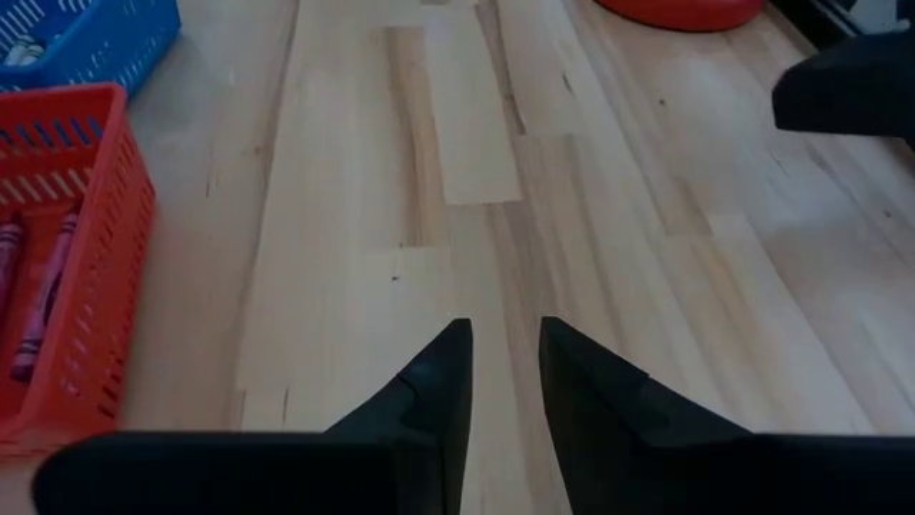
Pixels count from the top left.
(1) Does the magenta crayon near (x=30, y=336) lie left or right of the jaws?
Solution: left
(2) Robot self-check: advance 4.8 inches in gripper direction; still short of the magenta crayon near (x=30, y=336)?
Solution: no
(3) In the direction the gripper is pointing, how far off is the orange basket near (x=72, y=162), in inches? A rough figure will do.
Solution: roughly 5 inches
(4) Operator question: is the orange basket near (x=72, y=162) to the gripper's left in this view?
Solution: yes
